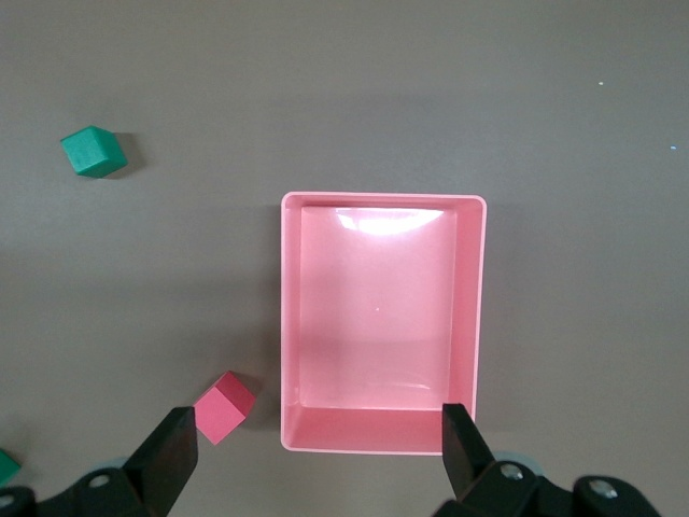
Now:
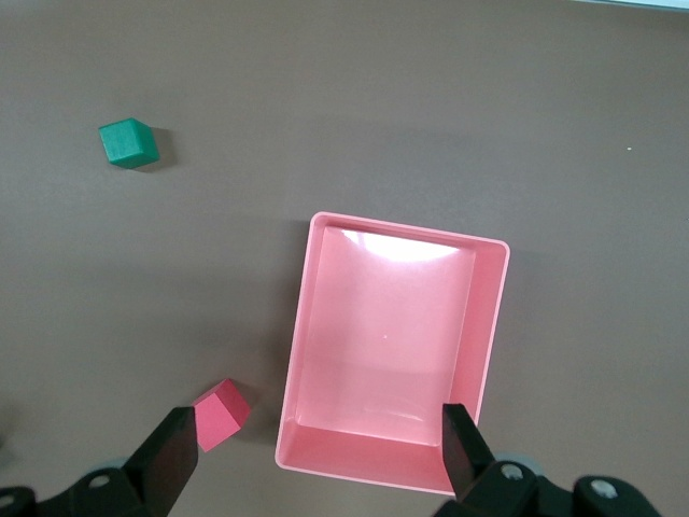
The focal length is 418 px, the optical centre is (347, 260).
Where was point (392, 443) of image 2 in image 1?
[399, 413]
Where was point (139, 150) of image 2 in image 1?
[104, 157]
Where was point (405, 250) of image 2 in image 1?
[385, 220]
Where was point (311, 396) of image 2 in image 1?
[313, 378]
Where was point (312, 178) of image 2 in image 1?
[282, 160]
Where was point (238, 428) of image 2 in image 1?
[243, 418]
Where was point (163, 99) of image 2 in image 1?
[120, 102]
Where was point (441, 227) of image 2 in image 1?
[419, 192]
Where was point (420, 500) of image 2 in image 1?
[435, 466]
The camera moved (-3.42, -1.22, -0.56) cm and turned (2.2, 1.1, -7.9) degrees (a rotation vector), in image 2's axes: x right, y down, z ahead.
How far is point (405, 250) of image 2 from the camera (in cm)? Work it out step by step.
Same point in image 1: (385, 220)
Lens distortion: small
With the camera's turn undone = (385, 220) rotated by (-2.2, -1.1, 7.9) degrees = (381, 241)
Disparity in x = 381 - 405 = -24 px
Pixels from centre = 381 - 347 = 34 px
Depth = (focal length * move right - pixels from centre * move ahead) / disparity = (418 * (-3.42) - 34 * (-0.56)) / (-24) = (-1429.56 - (-19.04)) / (-24) = -1410.52 / (-24) = 58.8 cm
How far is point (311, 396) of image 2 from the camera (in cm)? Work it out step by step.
Same point in image 1: (313, 378)
Lens distortion: small
With the camera's turn undone = (313, 378) rotated by (-2.2, -1.1, 7.9) degrees = (287, 389)
Disparity in x = 287 - 311 = -24 px
Pixels from centre = 287 - 347 = -60 px
Depth = (focal length * move right - pixels from centre * move ahead) / disparity = (418 * (-3.42) - (-60) * (-0.56)) / (-24) = (-1429.56 - 33.6) / (-24) = -1463.16 / (-24) = 61.0 cm
